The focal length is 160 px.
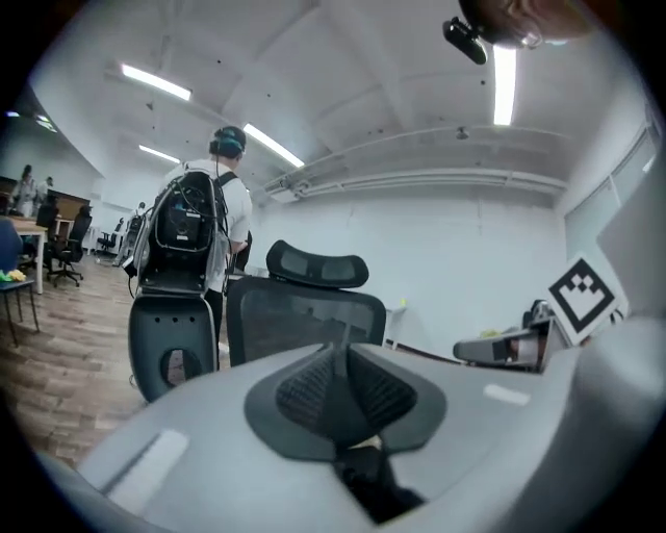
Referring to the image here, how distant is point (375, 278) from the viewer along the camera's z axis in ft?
9.136

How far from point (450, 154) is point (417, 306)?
277.3 centimetres

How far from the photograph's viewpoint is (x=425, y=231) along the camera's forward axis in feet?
7.922

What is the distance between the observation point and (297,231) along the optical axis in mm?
4309

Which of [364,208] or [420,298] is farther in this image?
[364,208]

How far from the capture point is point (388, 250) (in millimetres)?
2739

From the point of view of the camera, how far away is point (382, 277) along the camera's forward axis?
271.4cm

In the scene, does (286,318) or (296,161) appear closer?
(286,318)

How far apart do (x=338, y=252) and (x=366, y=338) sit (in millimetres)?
2892

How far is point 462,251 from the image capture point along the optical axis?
2.024 m

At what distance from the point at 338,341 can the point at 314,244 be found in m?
3.464

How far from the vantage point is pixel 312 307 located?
1.611ft

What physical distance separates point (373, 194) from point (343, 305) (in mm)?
3182

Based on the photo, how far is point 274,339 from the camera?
1.315 ft

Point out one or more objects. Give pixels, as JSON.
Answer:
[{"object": "black strap", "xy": [374, 484]}]

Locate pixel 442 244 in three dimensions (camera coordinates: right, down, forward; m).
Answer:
(1.707, -0.328, 2.215)

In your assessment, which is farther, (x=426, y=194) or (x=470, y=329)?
(x=426, y=194)

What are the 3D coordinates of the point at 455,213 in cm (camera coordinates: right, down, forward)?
(196.5, -83.7, 215.4)
